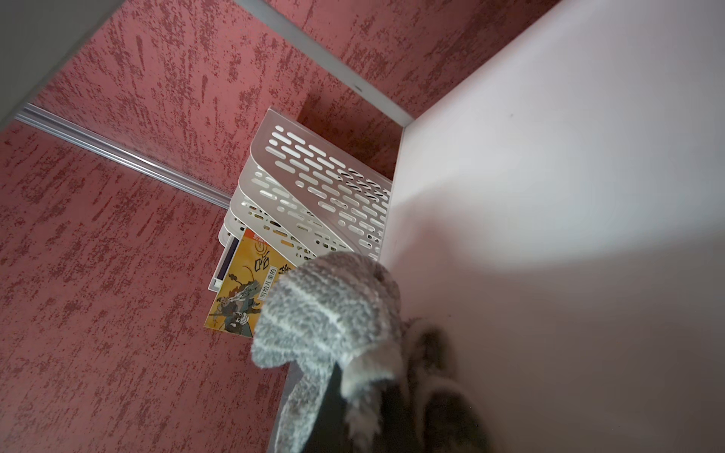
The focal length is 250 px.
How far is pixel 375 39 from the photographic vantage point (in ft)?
0.98

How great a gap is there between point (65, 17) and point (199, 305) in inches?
26.62

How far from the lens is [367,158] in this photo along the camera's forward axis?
1.572ft

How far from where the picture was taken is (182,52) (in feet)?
1.19

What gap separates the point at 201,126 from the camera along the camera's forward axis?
498 millimetres

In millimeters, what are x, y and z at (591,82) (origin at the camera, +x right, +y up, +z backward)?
(76, 42, -82)

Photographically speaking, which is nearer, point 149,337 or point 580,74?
point 580,74

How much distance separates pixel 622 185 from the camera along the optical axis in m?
0.06

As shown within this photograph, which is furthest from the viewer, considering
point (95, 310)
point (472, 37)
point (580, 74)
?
point (95, 310)

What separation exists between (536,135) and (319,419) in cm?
10.8

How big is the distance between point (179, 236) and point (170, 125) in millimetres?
275

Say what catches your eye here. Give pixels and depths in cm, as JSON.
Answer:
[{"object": "cloth", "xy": [329, 313], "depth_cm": 8.0}]

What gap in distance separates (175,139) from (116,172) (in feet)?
0.72

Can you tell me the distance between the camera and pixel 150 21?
0.33 m

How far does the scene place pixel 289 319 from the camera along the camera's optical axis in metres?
0.09

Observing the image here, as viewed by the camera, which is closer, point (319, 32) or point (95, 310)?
point (319, 32)

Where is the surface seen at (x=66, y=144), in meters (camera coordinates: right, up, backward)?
(-0.678, 0.168, -0.589)

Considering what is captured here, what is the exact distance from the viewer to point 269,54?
340 millimetres
